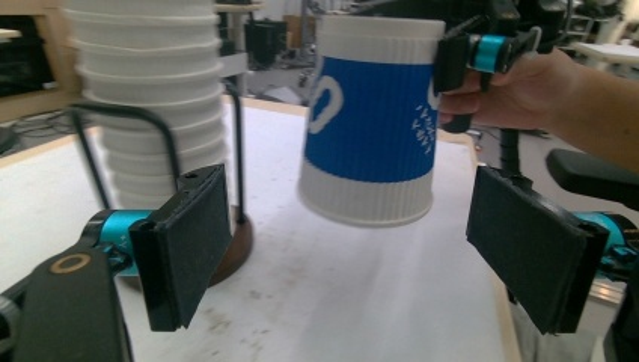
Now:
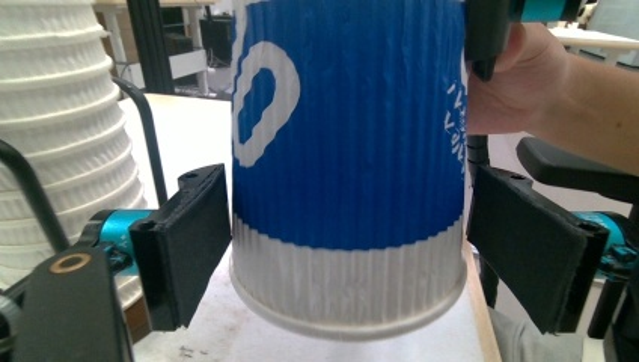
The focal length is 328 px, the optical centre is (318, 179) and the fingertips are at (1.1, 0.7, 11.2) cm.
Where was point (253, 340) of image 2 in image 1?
[307, 291]
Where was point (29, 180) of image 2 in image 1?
[171, 147]
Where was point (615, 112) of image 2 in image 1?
[623, 121]
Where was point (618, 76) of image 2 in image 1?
[633, 90]
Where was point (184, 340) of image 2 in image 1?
[254, 286]
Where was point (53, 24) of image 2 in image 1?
[199, 38]
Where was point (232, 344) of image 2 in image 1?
[291, 292]
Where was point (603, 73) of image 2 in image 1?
[618, 86]
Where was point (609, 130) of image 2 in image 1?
[617, 136]
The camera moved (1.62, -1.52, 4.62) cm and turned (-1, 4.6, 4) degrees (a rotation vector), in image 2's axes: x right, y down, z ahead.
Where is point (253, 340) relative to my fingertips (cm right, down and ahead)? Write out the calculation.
Same point in image 1: (307, 291)
Lens distortion: small
With the camera's turn undone = (307, 291) rotated by (1, -4.6, -4) degrees = (288, 287)
Parallax in y = 287 − 340 = -53 px
Pixels from centre = 287 − 179 = 108 px
Depth = (focal length × move down − pixels from centre × move ahead) ÷ parallax = (328 × (-1.52) − 108 × 4.62) ÷ (-53) = (-498.56 − 498.96) ÷ (-53) = -997.52 ÷ (-53) = 18.8 cm
Right of the camera = (x − centre x) × depth ÷ focal length = (253 − 318) × 18.8 ÷ 328 = -3.7 cm
Down from the camera = (y − centre y) × depth ÷ focal length = (340 − 179) × 18.8 ÷ 328 = 9.2 cm
From the fingertips = (right, down, depth) − fingertips = (-3.7, 9.2, 18.8) − (1.1, 0.7, 11.2) = (-4.8, 8.5, 7.6) cm
Would the fingertips close on that exact spot? no
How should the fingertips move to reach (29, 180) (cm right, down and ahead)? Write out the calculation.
Same point in image 1: (171, 147)
Lens distortion: small
With the camera's turn undone = (171, 147) rotated by (1, -4.6, -4) degrees = (136, 152)
Parallax in x = 136 − 29 = 107 px
Pixels from centre = 136 − 318 = -182 px
Depth = (focal length × move right − pixels from centre × move ahead) ÷ parallax = (328 × 1.62 − (-182) × 4.62) ÷ 107 = (531.36 − (-840.84)) ÷ 107 = 1372.2 ÷ 107 = 12.8 cm
Right of the camera = (x − centre x) × depth ÷ focal length = (29 − 318) × 12.8 ÷ 328 = -11.3 cm
Down from the camera = (y − centre y) × depth ÷ focal length = (180 − 179) × 12.8 ÷ 328 = 0.0 cm
From the fingertips = (right, down, depth) − fingertips = (-11.3, 0.0, 12.8) − (1.1, 0.7, 11.2) = (-12.4, -0.7, 1.6) cm
Would the fingertips close on that exact spot? no
